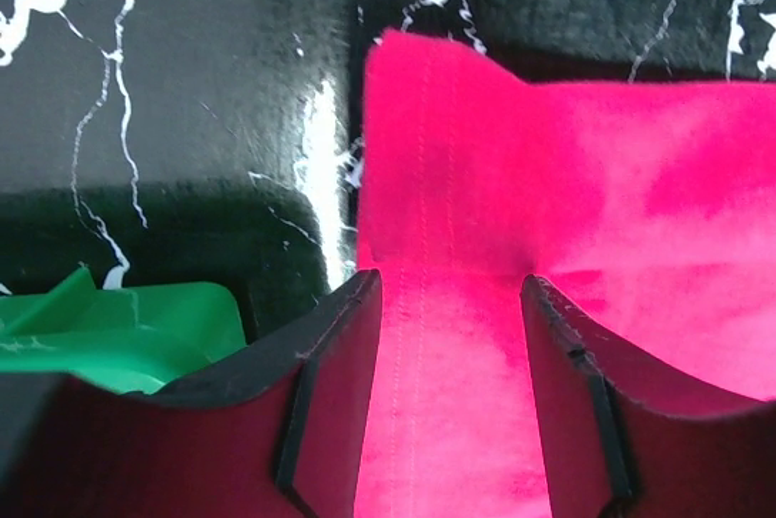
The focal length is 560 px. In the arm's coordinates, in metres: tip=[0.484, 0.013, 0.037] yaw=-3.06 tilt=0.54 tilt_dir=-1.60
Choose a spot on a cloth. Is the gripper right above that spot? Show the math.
Cloth: pixel (728, 224)
Going straight down, the gripper lands at: (448, 260)
Error right in the image ≈ 0.082 m
Error up in the image ≈ 0.012 m
Image right, in the arm's axes = (cos(yaw), sin(yaw)) = (cos(-3.06), sin(-3.06)) = (-0.997, -0.082)
Image up, in the arm's axes = (-sin(yaw), cos(yaw)) = (0.082, -0.997)
Move = error right × image right + error up × image up = 0.082 × (-0.997, -0.082) + 0.012 × (0.082, -0.997) = (-0.081, -0.019) m
New position = tip + move = (0.484, 0.013) + (-0.081, -0.019) = (0.403, -0.006) m
Distance to move = √((-0.081)² + (-0.019)²) = 0.083 m
Lined up (within 0.02 m)? 0.083 ≥ 0.02, so no
